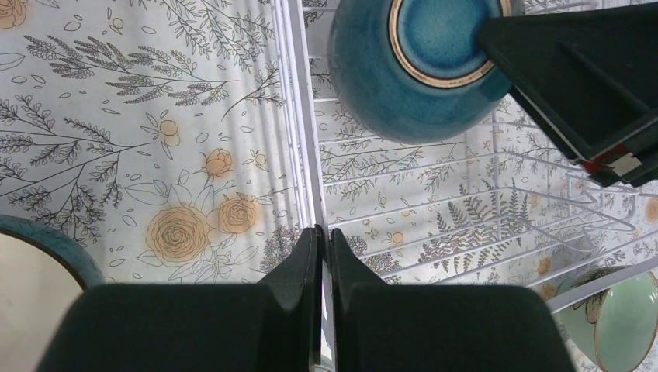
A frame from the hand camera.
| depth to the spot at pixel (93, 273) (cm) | 17.3 |
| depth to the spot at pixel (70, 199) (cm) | 20.0 |
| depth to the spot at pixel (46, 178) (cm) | 19.5 |
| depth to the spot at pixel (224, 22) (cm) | 22.5 |
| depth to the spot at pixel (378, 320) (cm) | 3.2 |
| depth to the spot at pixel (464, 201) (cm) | 32.6 |
